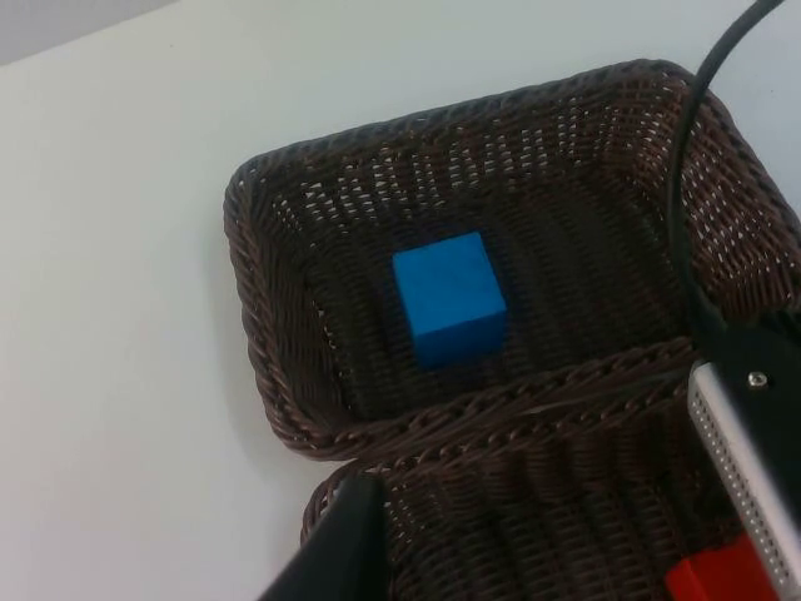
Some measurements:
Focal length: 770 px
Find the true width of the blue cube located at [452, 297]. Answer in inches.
Approximately 1.9 in.

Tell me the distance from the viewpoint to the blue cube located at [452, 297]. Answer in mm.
Approximately 396 mm.

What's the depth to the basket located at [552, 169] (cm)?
Approximately 49.0 cm.

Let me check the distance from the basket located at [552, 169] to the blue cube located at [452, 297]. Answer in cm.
Approximately 14.4 cm.

